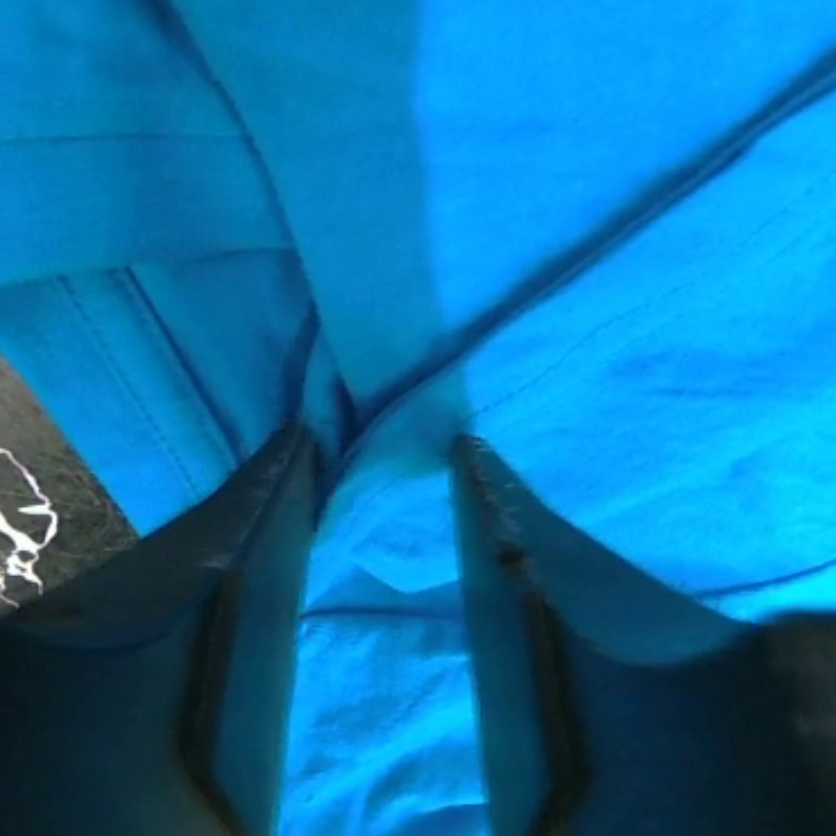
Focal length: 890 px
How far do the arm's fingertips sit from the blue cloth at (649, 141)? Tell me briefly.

roughly 6.6cm

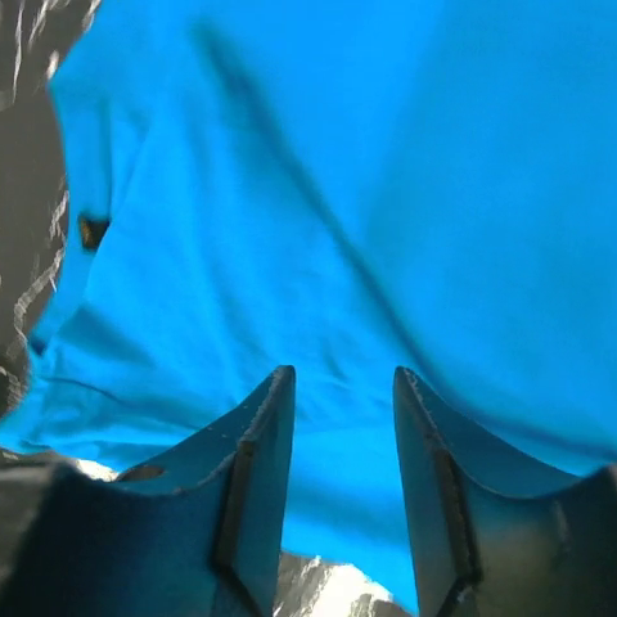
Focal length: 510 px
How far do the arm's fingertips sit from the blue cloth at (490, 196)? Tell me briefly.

roughly 10.1cm

